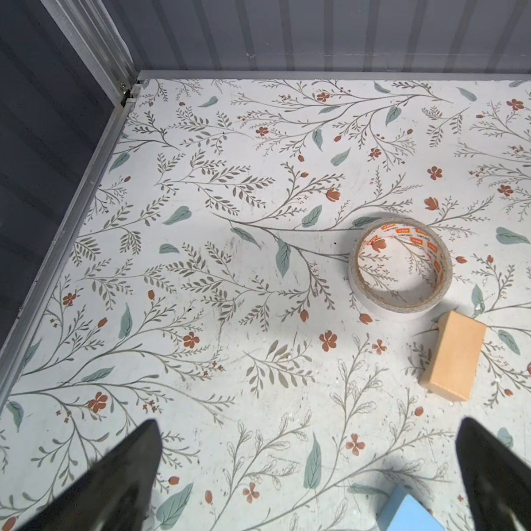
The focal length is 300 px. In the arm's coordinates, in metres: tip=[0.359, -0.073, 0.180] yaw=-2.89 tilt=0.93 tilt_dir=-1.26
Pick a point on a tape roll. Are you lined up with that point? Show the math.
Tape roll: at (397, 244)
Going straight down, the gripper lands at: (320, 429)
Offset right in the image ≈ 0.083 m
Offset up in the image ≈ 0.157 m
Image right, in the arm's axes = (cos(yaw), sin(yaw)) = (cos(-2.89), sin(-2.89)) = (-0.969, -0.249)
Image up, in the arm's axes = (-sin(yaw), cos(yaw)) = (0.249, -0.969)
Move = offset right * image right + offset up * image up = 0.083 * (-0.969, -0.249) + 0.157 * (0.249, -0.969) = (-0.041, -0.173) m
Target = tip + move = (0.359, -0.073) + (-0.041, -0.173) = (0.318, -0.246) m
Distance to move = sqrt((-0.041)^2 + (-0.173)^2) = 0.178 m
Lined up (within 0.02 m)? 0.178 >= 0.02, so no
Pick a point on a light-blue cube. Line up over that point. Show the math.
Light-blue cube: at (397, 511)
Going straight down, the gripper lands at: (320, 429)
Offset right in the image ≈ 0.050 m
Offset up in the image ≈ -0.045 m
Image right, in the arm's axes = (cos(yaw), sin(yaw)) = (cos(-2.89), sin(-2.89)) = (-0.969, -0.249)
Image up, in the arm's axes = (-sin(yaw), cos(yaw)) = (0.249, -0.969)
Move = offset right * image right + offset up * image up = 0.050 * (-0.969, -0.249) + (-0.045) * (0.249, -0.969) = (-0.060, 0.031) m
Target = tip + move = (0.359, -0.073) + (-0.060, 0.031) = (0.299, -0.042) m
Distance to move = sqrt((-0.060)^2 + 0.031^2) = 0.068 m
Lined up already (within 0.02 m)? 0.068 >= 0.02, so no
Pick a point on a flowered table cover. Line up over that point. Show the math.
Flowered table cover: at (205, 327)
Going straight down, the gripper lands at: (320, 429)
Offset right in the image ≈ -0.107 m
Offset up in the image ≈ 0.082 m
Image right, in the arm's axes = (cos(yaw), sin(yaw)) = (cos(-2.89), sin(-2.89)) = (-0.969, -0.249)
Image up, in the arm's axes = (-sin(yaw), cos(yaw)) = (0.249, -0.969)
Move = offset right * image right + offset up * image up = -0.107 * (-0.969, -0.249) + 0.082 * (0.249, -0.969) = (0.124, -0.053) m
Target = tip + move = (0.359, -0.073) + (0.124, -0.053) = (0.483, -0.126) m
Distance to move = sqrt(0.124^2 + (-0.053)^2) = 0.135 m
Lined up already (within 0.02 m)? 0.135 >= 0.02, so no
